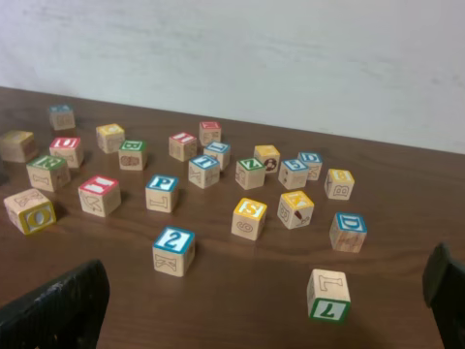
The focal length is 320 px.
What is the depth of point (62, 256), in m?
0.294
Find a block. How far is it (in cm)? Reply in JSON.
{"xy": [174, 242], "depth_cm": 28.4}
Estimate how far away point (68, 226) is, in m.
0.327
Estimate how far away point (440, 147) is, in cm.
62.6
